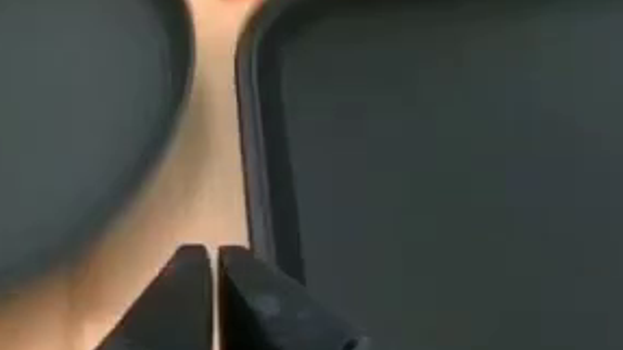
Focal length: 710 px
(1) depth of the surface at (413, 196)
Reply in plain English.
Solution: It's 31.5 cm away.
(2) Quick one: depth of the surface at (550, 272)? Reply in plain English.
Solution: 29.8 cm, roughly.
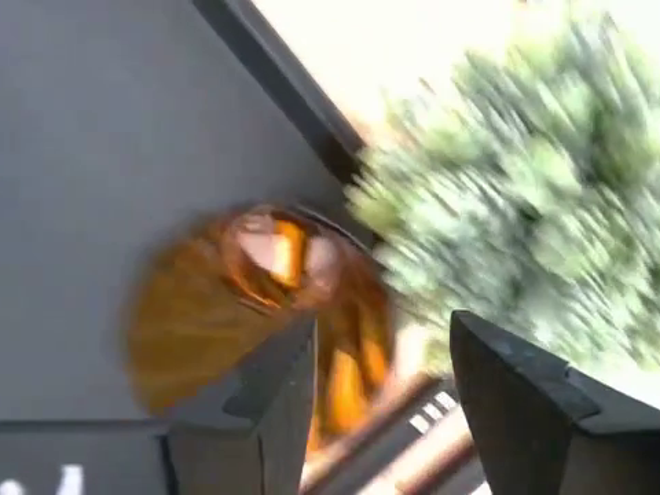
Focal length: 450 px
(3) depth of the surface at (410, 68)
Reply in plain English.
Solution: It's 22.4 cm away.
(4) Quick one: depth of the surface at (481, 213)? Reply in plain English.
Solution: 15.4 cm, roughly.
